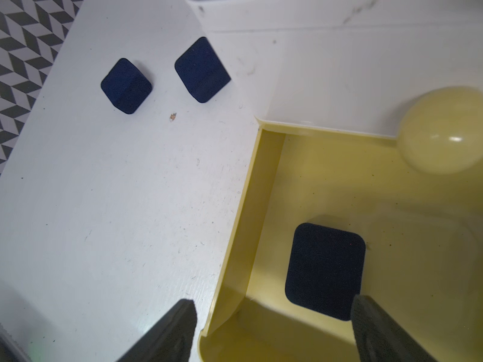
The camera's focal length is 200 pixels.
How far must the end effector travel sideways and vertically to aim directly at the yellow knob @ (449,125)? (Unit: cm)
Answer: 6.3 cm to the right, then 7.6 cm up.
fingertips to the pulled-out yellow plastic drawer @ (448,230) under 30 cm? Answer yes or no.
Answer: Yes.
How far should the end effector advance along its axis to be level with the yellow knob @ (449,125)? (Unit: cm)
Answer: 0.8 cm.
